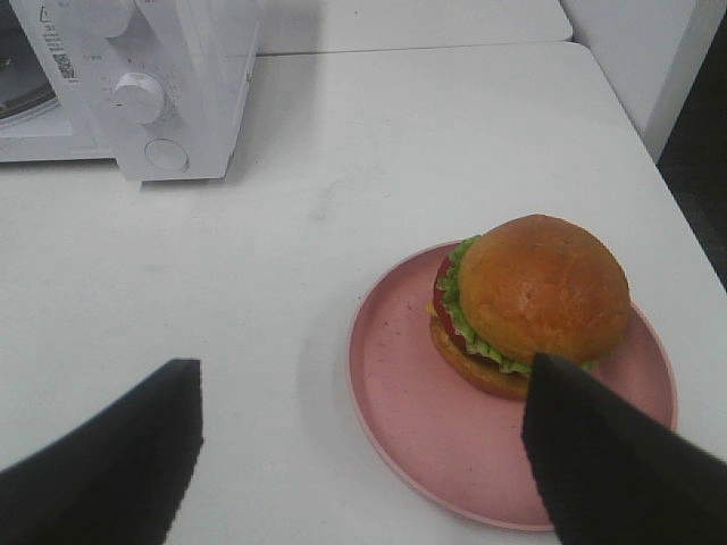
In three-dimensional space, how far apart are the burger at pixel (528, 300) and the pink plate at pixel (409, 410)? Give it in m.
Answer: 0.114
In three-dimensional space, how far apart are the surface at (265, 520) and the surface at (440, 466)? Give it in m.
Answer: 0.110
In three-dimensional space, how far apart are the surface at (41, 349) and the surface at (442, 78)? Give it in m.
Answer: 0.478
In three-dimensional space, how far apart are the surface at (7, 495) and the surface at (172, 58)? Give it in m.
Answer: 0.417
